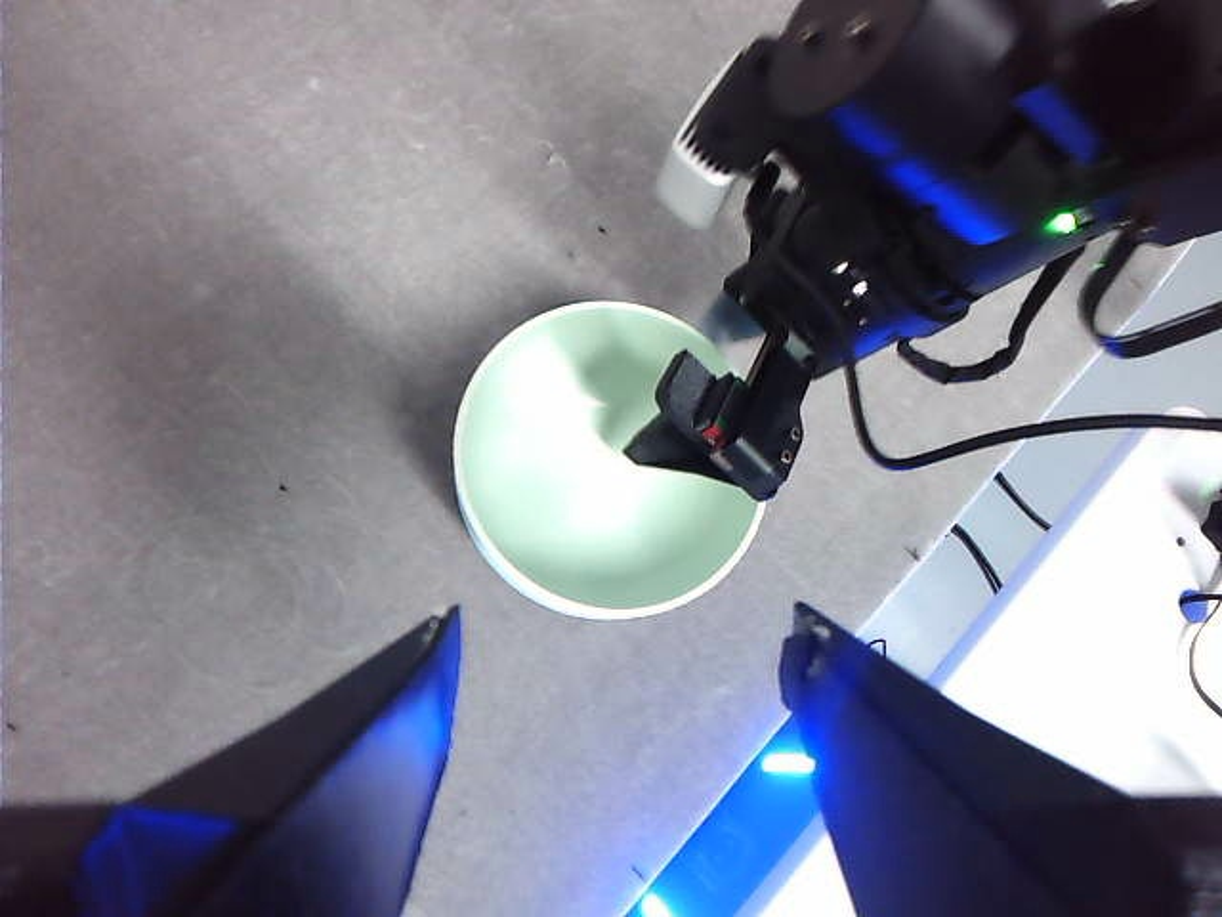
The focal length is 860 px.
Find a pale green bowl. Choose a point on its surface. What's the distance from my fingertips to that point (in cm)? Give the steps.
Where the fingertips would meet: pixel (625, 635), depth ≈ 13.3 cm
Pale green bowl: pixel (600, 535), depth ≈ 42.6 cm
Ahead = object depth - fingertip depth = 42.6 - 13.3 = 29.3 cm
Right of the fingertips ≈ -1.2 cm
Down from the fingertips ≈ 1.1 cm
Distance = sqrt(ahead^2 + right^2 + down^2) = sqrt(29.3^2 + (-1.2)^2 + 1.1^2) = 29.3 cm
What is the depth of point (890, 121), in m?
0.229
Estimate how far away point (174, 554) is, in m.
0.395
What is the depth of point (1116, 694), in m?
0.479
